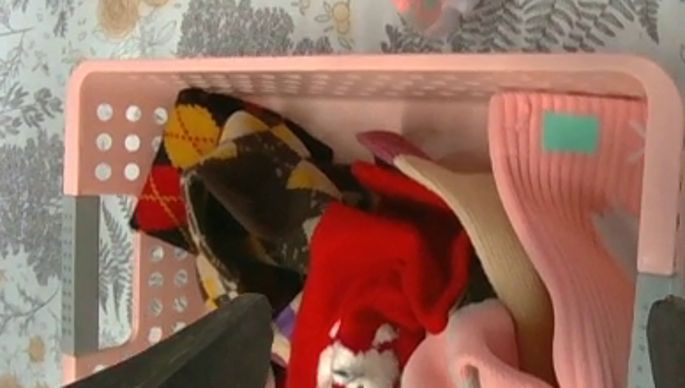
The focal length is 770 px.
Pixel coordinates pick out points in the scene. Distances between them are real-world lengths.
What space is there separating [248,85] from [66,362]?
0.553ft

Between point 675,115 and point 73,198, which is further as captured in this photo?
point 73,198

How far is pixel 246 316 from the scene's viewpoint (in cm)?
13.7

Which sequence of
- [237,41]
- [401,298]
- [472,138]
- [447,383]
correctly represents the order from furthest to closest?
[237,41], [472,138], [401,298], [447,383]

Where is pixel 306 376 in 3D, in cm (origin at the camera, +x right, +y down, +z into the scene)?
(-1.5, 8.3, 35.1)

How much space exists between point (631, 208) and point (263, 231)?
144mm

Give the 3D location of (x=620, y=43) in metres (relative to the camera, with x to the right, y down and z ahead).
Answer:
(0.115, -0.062, 0.303)

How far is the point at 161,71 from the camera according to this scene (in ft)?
1.155

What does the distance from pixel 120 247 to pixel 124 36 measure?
0.133 metres

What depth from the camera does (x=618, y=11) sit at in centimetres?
30.3

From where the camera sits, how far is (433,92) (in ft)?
1.059

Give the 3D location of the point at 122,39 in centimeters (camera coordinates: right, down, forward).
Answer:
(-13.4, -9.6, 50.5)

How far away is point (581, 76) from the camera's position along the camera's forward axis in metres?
0.237

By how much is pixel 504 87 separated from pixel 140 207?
208 mm

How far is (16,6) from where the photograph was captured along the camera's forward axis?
578 mm

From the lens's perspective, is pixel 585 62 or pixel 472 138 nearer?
pixel 585 62

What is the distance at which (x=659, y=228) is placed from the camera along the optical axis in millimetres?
214

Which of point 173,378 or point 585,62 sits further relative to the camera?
point 585,62

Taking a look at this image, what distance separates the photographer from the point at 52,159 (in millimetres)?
556

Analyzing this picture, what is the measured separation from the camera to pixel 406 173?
29.9 cm

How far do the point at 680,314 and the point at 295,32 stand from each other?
321 mm

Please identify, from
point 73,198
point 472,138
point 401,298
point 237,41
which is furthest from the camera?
point 237,41

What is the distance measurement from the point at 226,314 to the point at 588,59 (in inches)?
5.83
